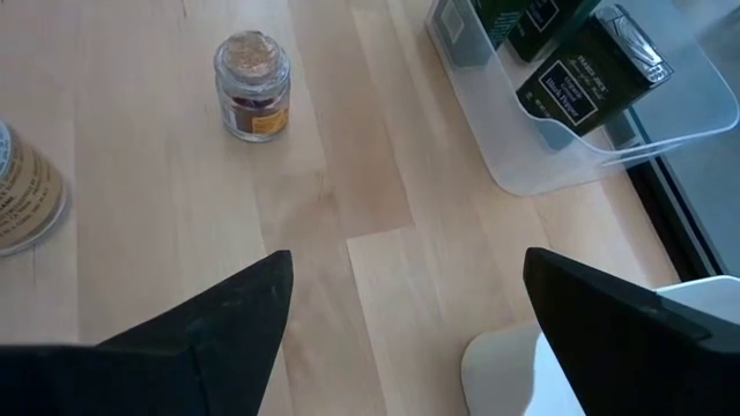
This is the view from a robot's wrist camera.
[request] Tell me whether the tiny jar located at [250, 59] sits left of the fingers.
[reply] yes
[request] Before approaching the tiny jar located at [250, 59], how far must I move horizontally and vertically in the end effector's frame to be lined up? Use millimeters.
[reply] left by 72, up by 60
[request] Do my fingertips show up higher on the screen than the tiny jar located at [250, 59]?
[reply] no
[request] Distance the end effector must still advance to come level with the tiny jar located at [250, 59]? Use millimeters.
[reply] 109
